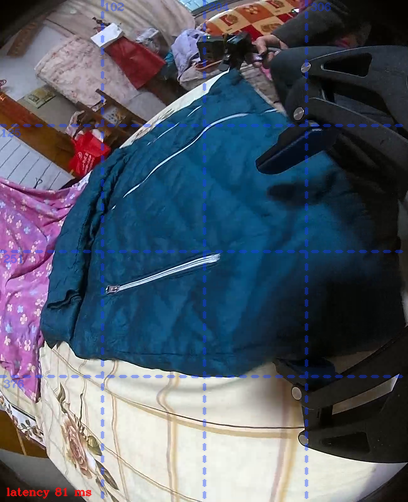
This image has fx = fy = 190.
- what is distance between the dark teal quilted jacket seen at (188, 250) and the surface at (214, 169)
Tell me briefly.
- 8.1 cm
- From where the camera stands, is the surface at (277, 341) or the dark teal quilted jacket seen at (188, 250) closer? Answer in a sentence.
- The nearer one is the surface at (277, 341).
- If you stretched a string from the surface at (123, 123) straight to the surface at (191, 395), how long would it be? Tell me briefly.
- About 169.0 cm apart.
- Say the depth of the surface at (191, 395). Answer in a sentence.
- The surface at (191, 395) sits about 11.7 cm away.
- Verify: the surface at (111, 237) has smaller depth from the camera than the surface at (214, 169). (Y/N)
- N
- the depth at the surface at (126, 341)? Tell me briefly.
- 15.0 cm from the camera.
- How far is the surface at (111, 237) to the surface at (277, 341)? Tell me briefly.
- Estimated: 24.5 cm.
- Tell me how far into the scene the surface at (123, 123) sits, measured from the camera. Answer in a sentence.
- I'd say 118.8 cm.
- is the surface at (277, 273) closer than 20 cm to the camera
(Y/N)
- Y
